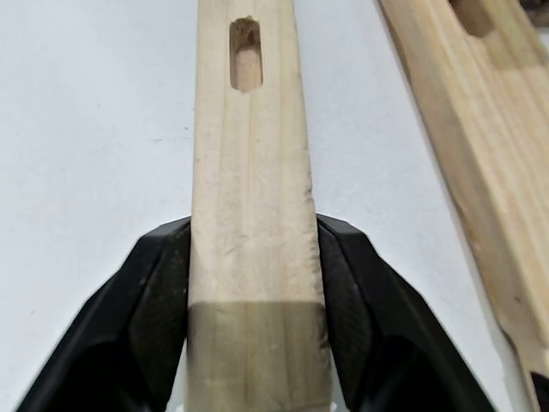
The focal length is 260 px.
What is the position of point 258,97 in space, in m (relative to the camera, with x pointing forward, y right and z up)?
(0.095, -0.005, 0.044)

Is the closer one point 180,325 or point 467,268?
point 180,325

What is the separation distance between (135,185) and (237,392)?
90 mm

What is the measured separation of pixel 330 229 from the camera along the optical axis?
0.250 feet

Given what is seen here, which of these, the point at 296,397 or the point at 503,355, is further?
the point at 503,355

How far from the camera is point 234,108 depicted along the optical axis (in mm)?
95

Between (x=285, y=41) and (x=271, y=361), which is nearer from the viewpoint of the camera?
(x=271, y=361)

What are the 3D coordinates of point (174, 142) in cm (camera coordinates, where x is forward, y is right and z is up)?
(11.9, -4.5, 3.5)

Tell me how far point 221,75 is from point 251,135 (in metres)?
0.03

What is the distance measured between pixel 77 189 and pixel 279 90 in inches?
3.76

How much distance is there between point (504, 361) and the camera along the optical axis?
0.09m

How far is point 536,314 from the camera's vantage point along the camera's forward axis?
0.08 metres

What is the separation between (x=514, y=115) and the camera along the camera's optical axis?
0.10 metres

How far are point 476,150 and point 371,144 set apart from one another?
4.0 centimetres

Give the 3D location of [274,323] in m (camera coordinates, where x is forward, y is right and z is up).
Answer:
(0.073, 0.000, -0.030)

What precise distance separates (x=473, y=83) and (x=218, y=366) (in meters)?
0.14

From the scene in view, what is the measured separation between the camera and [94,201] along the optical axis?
0.11 m

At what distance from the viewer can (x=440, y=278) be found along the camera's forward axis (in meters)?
0.10

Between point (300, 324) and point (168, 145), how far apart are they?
0.10 m

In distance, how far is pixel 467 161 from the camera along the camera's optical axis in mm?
98

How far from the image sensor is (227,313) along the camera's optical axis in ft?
0.24
